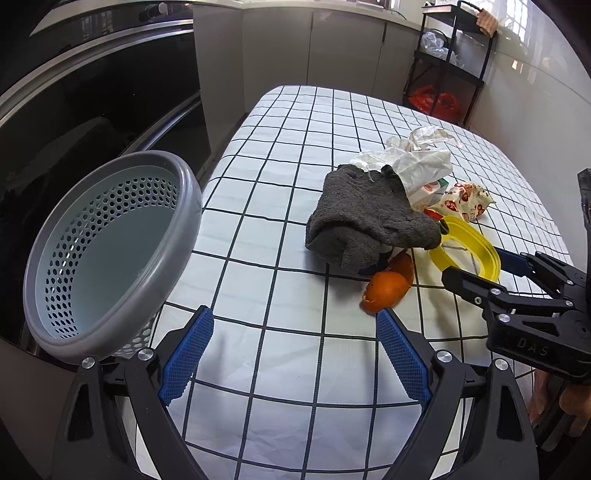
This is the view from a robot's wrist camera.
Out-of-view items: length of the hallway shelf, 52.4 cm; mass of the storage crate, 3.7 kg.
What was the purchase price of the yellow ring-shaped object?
The photo does not show what the yellow ring-shaped object cost.
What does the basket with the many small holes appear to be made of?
Grey plastic
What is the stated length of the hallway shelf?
52.4 cm
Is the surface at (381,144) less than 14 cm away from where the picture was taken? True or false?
False
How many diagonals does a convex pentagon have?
A convex pentagon has five diagonals.
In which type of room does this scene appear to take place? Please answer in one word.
Kitchen
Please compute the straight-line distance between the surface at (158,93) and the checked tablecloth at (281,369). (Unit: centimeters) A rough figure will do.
67
